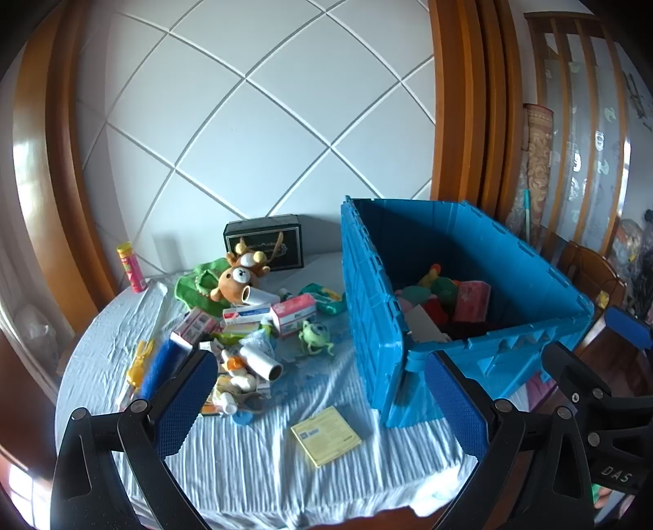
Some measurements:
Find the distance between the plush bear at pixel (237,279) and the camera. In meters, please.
~0.658 meters
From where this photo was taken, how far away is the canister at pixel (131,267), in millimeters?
~774 millimeters
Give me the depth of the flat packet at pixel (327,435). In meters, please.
~0.412 meters
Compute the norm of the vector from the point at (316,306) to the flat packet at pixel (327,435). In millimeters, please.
~374 millimeters
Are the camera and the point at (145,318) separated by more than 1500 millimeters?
no
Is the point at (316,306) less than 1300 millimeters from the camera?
yes
